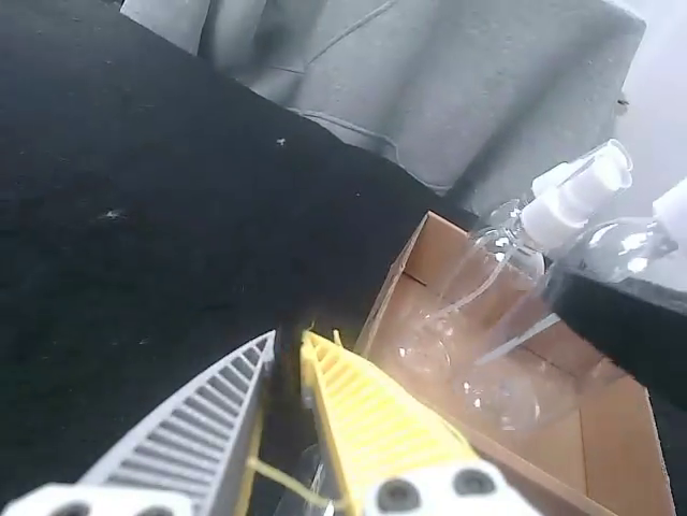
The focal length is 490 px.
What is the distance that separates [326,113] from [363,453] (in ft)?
1.963

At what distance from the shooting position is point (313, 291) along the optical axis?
290mm

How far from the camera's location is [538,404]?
30.0 cm

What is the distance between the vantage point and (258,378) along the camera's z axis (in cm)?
11.7

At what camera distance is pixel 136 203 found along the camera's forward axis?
284mm

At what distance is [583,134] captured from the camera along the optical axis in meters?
0.584

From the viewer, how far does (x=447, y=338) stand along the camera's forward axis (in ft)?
0.984

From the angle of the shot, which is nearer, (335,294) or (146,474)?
(146,474)

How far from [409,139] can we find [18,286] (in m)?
0.514

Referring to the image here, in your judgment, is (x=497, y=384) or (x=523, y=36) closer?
(x=497, y=384)

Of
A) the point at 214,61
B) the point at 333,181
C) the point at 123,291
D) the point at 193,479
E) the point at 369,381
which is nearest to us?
the point at 193,479

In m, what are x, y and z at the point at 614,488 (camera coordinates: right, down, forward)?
(0.146, 0.121, 0.252)

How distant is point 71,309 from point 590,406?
0.301 metres

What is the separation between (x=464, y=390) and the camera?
28.5 cm

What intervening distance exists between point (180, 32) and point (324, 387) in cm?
58.8

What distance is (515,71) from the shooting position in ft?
1.853

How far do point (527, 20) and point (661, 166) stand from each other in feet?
3.304

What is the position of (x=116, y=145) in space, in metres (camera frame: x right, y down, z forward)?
(-0.137, -0.069, 0.312)

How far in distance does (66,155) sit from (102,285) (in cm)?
10.0

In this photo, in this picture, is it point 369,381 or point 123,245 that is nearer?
point 369,381

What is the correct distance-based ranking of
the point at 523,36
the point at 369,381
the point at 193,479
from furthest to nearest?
the point at 523,36 → the point at 369,381 → the point at 193,479

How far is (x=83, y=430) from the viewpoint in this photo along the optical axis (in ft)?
0.622

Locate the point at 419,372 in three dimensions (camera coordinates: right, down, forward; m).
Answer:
(0.050, 0.068, 0.279)
